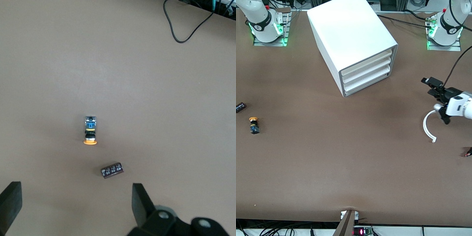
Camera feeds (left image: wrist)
> Is the closest approach of the TCP's axis to the yellow-capped button at [90, 132] within 0.05 m? Return a boolean.
True
> The yellow-capped button at [90, 132]: still ahead of the fingertips after they advance 0.8 m in the direction they face? Return a boolean.
False
